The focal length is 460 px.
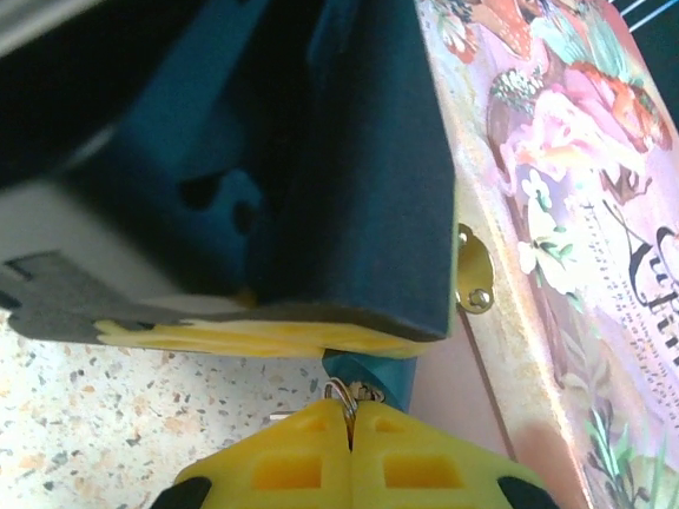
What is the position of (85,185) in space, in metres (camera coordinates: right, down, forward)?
(-0.016, -0.004, 0.028)

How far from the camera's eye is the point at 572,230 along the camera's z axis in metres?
0.13

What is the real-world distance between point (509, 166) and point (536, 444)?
0.235 feet

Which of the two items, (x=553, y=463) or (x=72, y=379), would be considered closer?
(x=553, y=463)

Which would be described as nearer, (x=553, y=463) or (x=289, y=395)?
(x=553, y=463)

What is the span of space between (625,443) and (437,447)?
7.2 centimetres

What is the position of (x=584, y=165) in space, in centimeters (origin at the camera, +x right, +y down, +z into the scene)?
(8.2, -3.0, 15.2)

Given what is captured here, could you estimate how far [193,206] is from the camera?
0.03 meters

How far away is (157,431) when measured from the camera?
13.4cm

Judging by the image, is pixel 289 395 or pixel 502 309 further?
pixel 289 395

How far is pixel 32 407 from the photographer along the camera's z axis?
0.12m

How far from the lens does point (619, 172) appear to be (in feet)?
0.54

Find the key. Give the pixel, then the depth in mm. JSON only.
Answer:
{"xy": [342, 392], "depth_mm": 91}

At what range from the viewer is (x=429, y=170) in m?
0.07

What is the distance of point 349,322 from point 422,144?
3.0 cm

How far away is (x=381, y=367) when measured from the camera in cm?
9.2

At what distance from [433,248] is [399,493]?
3.3cm

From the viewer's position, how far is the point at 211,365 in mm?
149
